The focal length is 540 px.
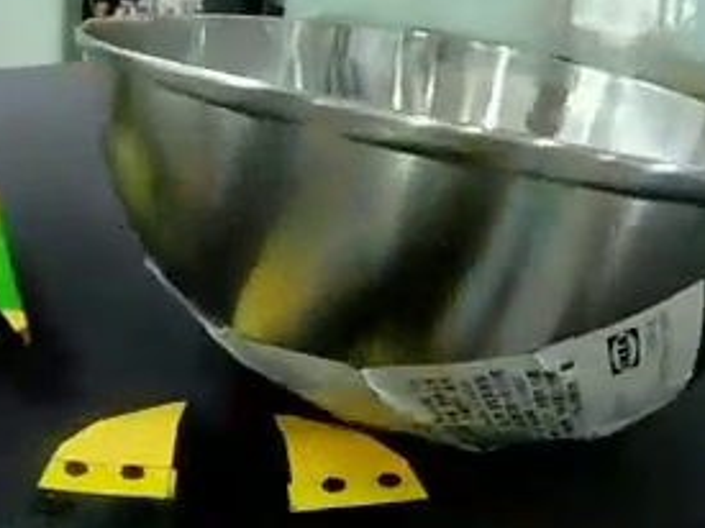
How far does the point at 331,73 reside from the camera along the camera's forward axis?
0.599 feet

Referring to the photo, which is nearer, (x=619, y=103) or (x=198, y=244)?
(x=198, y=244)

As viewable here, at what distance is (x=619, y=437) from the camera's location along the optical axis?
148 millimetres

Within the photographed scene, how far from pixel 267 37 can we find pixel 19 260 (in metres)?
0.122

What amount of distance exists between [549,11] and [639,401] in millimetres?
539

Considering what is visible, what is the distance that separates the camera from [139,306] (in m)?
0.166

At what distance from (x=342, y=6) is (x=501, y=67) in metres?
0.589

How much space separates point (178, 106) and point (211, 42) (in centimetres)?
9.6

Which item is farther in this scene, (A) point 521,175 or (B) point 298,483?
(B) point 298,483

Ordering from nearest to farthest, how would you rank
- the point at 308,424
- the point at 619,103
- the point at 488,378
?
1. the point at 488,378
2. the point at 308,424
3. the point at 619,103

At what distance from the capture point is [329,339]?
7.4 centimetres

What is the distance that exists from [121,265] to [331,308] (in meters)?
0.141

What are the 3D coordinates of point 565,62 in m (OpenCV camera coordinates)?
(0.083, -0.069, 0.182)

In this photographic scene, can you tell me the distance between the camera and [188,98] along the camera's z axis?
0.212 ft

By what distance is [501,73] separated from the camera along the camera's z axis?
187 millimetres

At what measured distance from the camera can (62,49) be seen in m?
1.437

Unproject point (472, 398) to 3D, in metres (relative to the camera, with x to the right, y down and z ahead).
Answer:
(0.017, 0.019, 0.072)

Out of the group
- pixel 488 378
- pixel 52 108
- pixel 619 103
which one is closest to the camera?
pixel 488 378

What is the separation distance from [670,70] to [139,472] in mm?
541

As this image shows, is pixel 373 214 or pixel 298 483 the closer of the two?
pixel 373 214

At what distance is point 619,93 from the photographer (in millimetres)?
172

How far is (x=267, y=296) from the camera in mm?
75

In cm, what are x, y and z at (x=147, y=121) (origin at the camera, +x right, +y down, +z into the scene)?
(-3.0, -2.1, 7.3)
